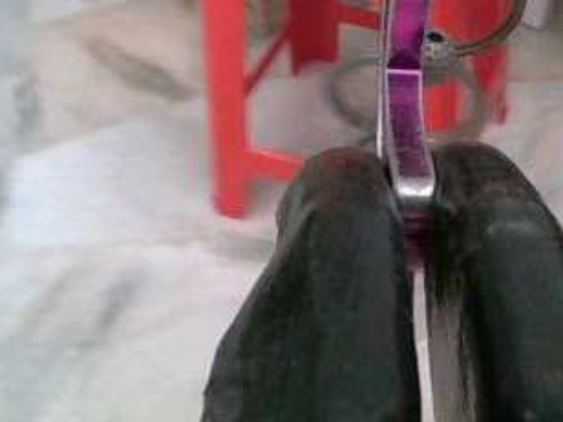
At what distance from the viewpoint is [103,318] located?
0.956 metres

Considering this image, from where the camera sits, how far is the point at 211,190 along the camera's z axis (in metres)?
1.062

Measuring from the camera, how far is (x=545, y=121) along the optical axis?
1088mm

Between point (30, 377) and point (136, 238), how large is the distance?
0.214m

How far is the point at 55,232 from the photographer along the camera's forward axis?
41.25 inches

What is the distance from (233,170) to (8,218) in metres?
0.342

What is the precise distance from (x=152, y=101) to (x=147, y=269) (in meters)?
0.322

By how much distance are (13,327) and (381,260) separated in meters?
0.968

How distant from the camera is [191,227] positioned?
1027mm

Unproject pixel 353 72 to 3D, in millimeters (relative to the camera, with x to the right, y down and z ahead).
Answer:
(116, -227, 1184)

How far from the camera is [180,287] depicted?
0.970m

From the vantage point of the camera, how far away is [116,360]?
919mm

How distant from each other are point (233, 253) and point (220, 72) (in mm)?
259

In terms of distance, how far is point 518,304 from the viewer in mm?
63

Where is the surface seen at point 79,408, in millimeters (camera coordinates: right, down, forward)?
(-226, 221, 889)

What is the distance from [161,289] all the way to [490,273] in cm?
92.5

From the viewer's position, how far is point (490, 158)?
8.4 cm

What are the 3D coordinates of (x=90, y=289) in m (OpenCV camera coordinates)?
(-0.241, 0.097, 0.984)
